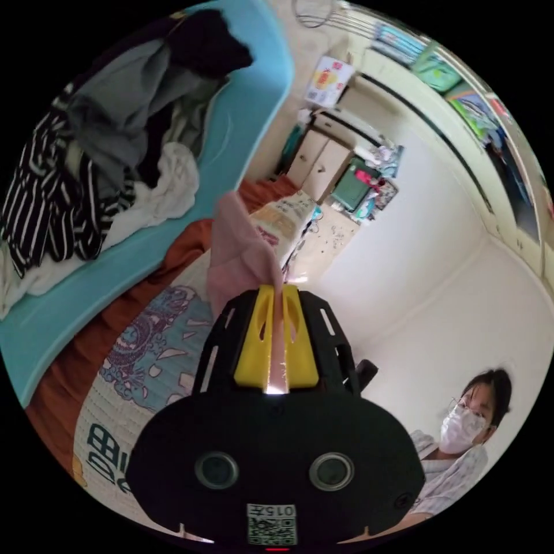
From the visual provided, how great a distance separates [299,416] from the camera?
0.141 feet

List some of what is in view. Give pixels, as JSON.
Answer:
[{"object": "patterned quilt", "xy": [156, 352]}, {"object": "blue laundry basket", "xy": [242, 109]}, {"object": "pink long sleeve", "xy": [239, 254]}]
